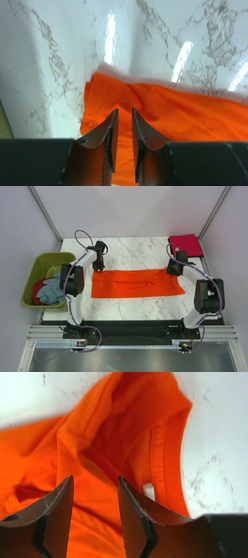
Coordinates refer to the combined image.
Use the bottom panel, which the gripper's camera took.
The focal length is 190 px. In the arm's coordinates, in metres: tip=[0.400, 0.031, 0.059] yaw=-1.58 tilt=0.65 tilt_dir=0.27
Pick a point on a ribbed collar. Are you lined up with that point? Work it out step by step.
Ribbed collar: at (157, 452)
Going straight down, the gripper lands at: (98, 476)
Offset right in the image: about 0.050 m
Offset up in the image: about 0.016 m
Image right, in the arm's axes = (cos(yaw), sin(yaw)) = (cos(-1.58), sin(-1.58)) = (-0.009, -1.000)
Image up, in the arm's axes = (-sin(yaw), cos(yaw)) = (1.000, -0.009)
Move = offset right * image right + offset up * image up = 0.050 * (-0.009, -1.000) + 0.016 * (1.000, -0.009) = (0.016, -0.050) m
Target = tip + move = (0.400, 0.031) + (0.016, -0.050) = (0.416, -0.019) m
Length of the move = sqrt(0.016^2 + (-0.050)^2) = 0.052 m
Lined up (within 0.02 m)? 0.052 >= 0.02, so no
